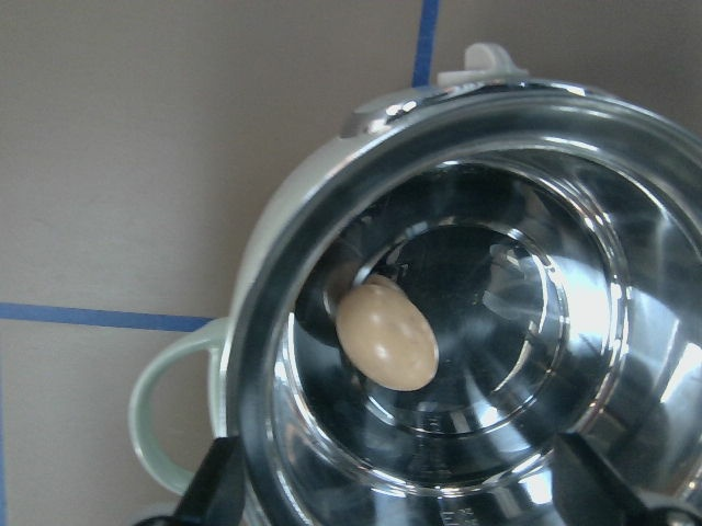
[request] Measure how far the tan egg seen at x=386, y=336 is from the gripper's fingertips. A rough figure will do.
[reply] Roughly 3 in
